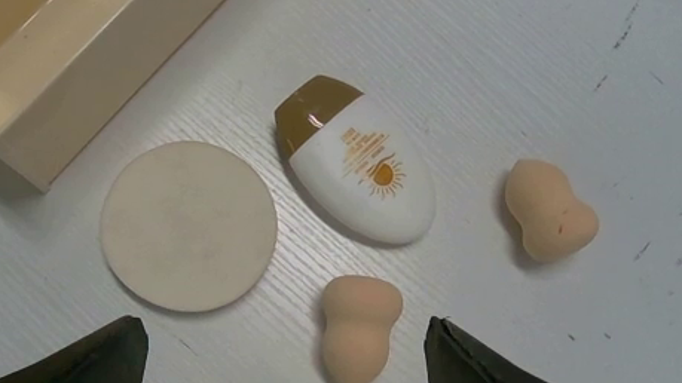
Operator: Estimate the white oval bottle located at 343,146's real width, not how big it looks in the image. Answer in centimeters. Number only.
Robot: 5.9
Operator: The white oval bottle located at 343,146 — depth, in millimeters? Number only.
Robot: 295
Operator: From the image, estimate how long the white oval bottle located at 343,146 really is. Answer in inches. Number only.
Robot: 3.9
